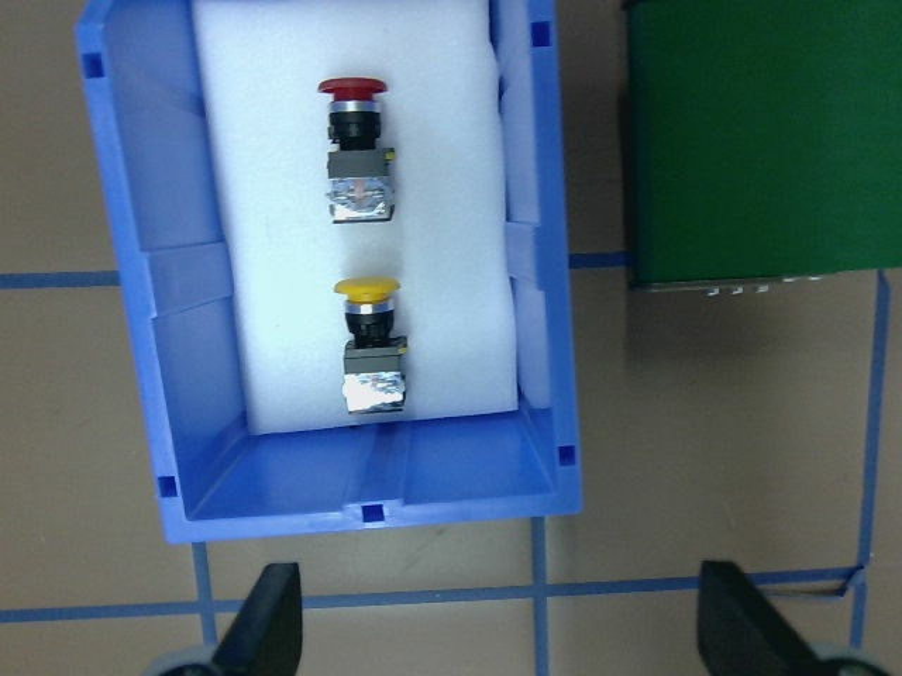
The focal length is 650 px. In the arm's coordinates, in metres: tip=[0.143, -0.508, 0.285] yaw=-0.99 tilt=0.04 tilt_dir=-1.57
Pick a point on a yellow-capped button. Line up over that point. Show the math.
Yellow-capped button: at (361, 289)
Spot straight below the gripper: (463, 378)
Error right in the image ≈ -0.058 m
Error up in the image ≈ 0.059 m
Image right, in the arm's axes = (cos(yaw), sin(yaw)) = (cos(-0.99), sin(-0.99)) = (0.549, -0.836)
Image up, in the arm's axes = (-sin(yaw), cos(yaw)) = (0.836, 0.549)
Move = error right * image right + error up * image up = -0.058 * (0.549, -0.836) + 0.059 * (0.836, 0.549) = (0.017, 0.081) m
Goal = tip + move = (0.143, -0.508) + (0.017, 0.081) = (0.160, -0.427) m
Distance to move = sqrt(0.017^2 + 0.081^2) = 0.083 m
Lined up to begin with (within 0.02 m)? 0.083 >= 0.02, so no
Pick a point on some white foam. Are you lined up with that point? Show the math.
White foam: at (268, 49)
Spot straight below the gripper: (463, 378)
Error right in the image ≈ -0.110 m
Error up in the image ≈ 0.195 m
Image right, in the arm's axes = (cos(yaw), sin(yaw)) = (cos(-0.99), sin(-0.99)) = (0.549, -0.836)
Image up, in the arm's axes = (-sin(yaw), cos(yaw)) = (0.836, 0.549)
Move = error right * image right + error up * image up = -0.110 * (0.549, -0.836) + 0.195 * (0.836, 0.549) = (0.103, 0.199) m
Goal = tip + move = (0.143, -0.508) + (0.103, 0.199) = (0.246, -0.309) m
Distance to move = sqrt(0.103^2 + 0.199^2) = 0.224 m
Lined up (within 0.02 m)? 0.224 >= 0.02, so no
